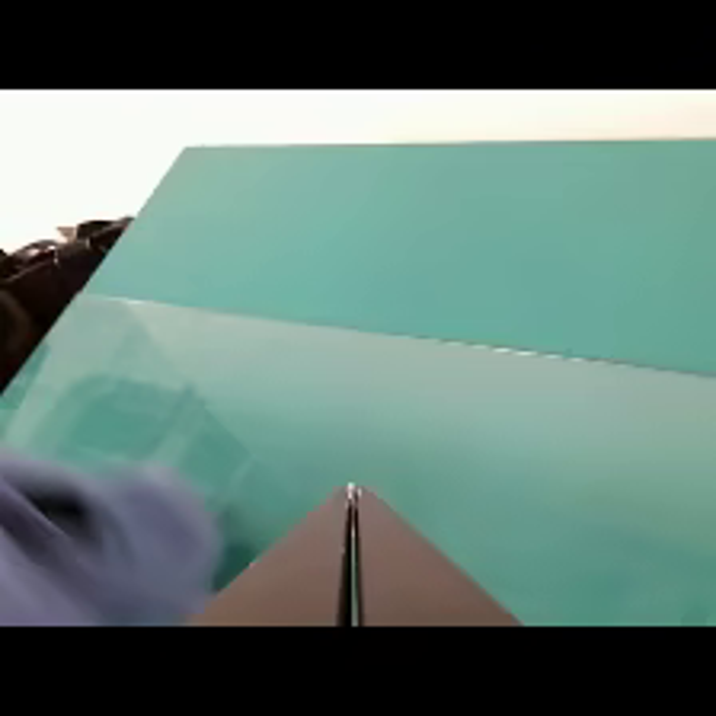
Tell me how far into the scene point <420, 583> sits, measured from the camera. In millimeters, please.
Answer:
It's roughly 117 mm from the lens.
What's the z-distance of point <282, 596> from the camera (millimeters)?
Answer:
Close to 113 mm.
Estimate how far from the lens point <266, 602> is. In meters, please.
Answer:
0.111 m, roughly.
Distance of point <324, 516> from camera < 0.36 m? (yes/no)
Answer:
yes
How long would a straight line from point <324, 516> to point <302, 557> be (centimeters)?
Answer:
Around 2.3 cm.
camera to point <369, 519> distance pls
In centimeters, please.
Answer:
It's about 14.9 cm away.
